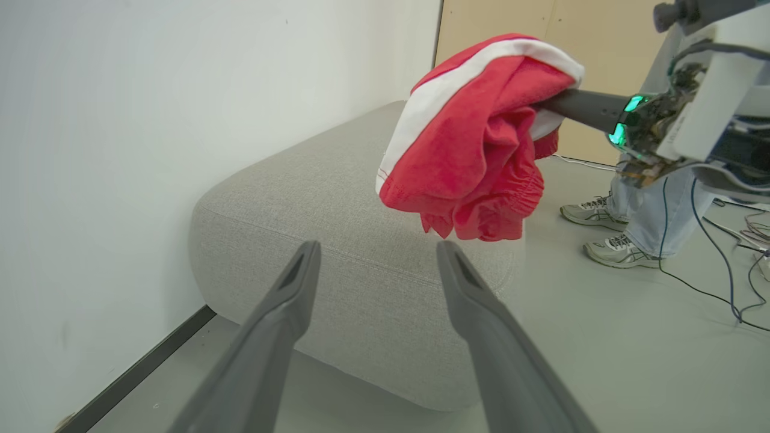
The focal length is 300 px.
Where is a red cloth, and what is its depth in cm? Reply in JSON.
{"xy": [458, 175], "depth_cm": 17.6}
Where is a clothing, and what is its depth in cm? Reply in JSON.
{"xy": [634, 205], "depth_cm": 95.7}
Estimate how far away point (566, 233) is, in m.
1.109
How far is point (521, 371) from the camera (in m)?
0.061
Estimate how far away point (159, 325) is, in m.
0.552
